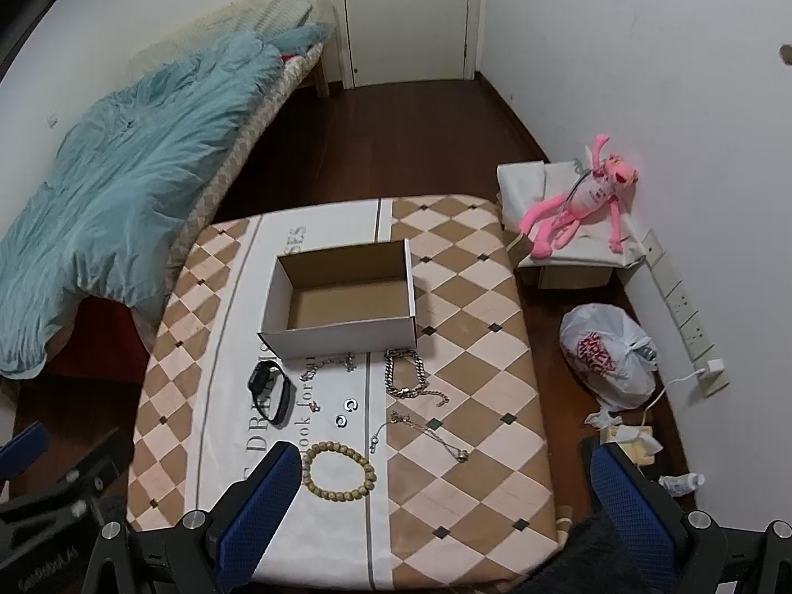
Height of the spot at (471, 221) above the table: 0 mm
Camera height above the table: 377 mm
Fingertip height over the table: 246 mm
